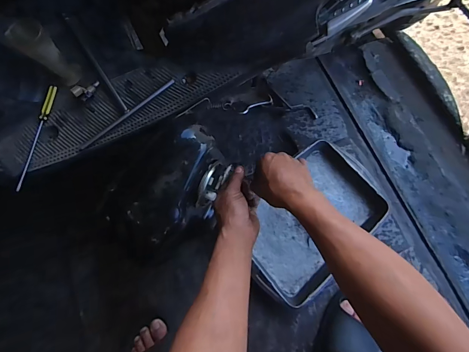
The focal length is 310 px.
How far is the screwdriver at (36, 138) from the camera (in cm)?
53.1
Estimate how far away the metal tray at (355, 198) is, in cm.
73.0
